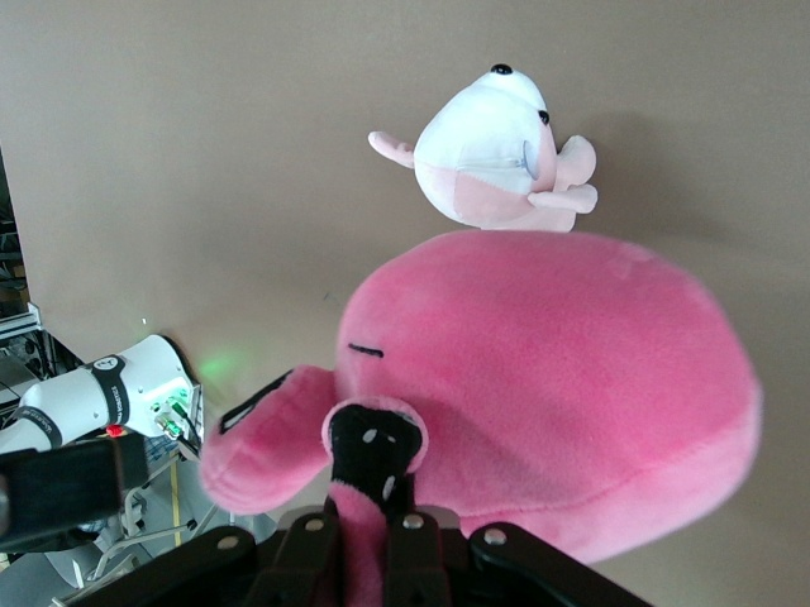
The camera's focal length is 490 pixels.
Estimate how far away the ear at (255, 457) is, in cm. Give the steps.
True span ≈ 4.8 cm
Opposite edges: (208, 491), (334, 404)
Apparent span = √((334 - 208)² + (491 - 404)²) = 153 px
Depth = focal length × true span / apparent span = 490 × 4.8 / 153 = 15.4 cm
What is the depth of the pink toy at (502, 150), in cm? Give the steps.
True span ≈ 9.9 cm
Opposite edges: (439, 210), (546, 110)
Apparent span = √((546 - 439)² + (210 - 110)²) = 146 px
Depth = focal length × true span / apparent span = 490 × 9.9 / 146 = 33.2 cm
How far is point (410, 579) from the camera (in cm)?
8.9
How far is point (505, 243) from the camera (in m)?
0.19
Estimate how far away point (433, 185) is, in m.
0.35
